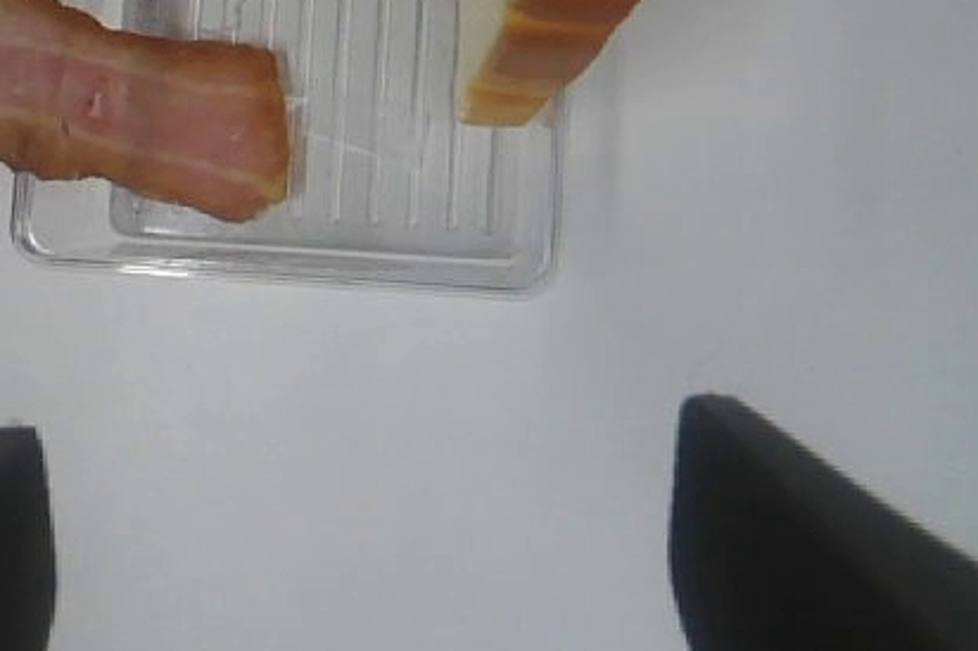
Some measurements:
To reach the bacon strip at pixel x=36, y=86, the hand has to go left.
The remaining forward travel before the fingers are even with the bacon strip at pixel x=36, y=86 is 18 cm.
